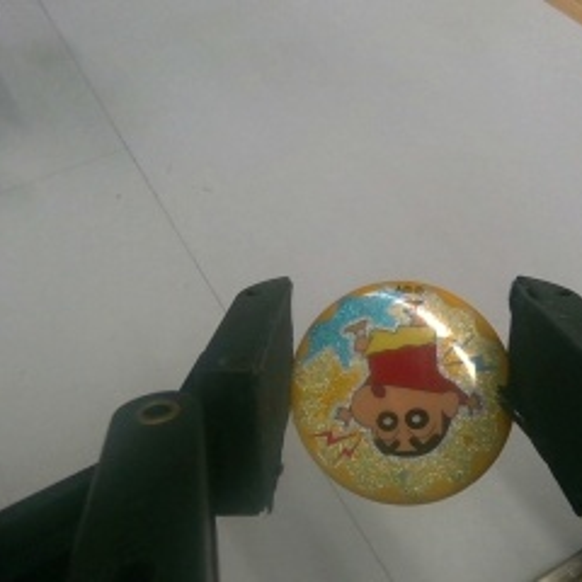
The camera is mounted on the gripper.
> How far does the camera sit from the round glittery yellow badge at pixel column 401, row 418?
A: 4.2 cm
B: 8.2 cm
B
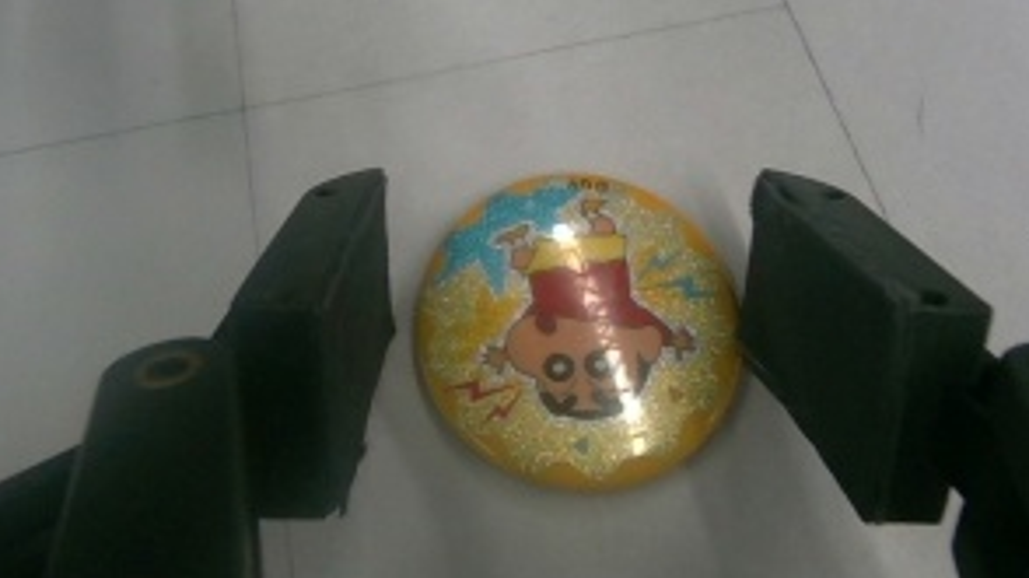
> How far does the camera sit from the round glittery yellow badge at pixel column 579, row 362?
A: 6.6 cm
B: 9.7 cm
B
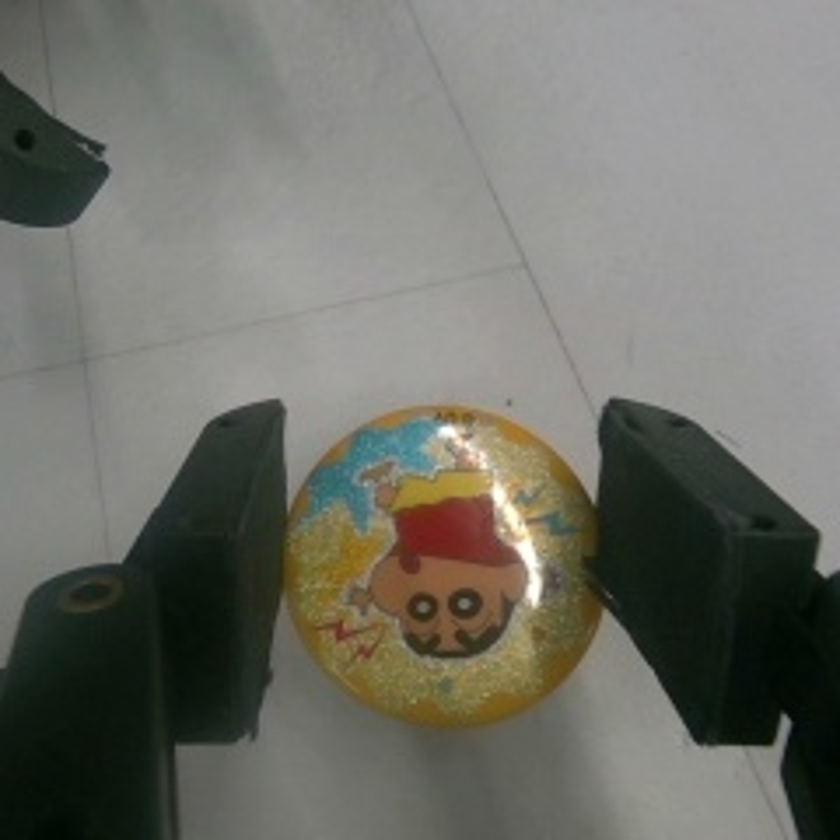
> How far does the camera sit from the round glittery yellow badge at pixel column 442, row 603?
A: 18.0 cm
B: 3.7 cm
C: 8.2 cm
C
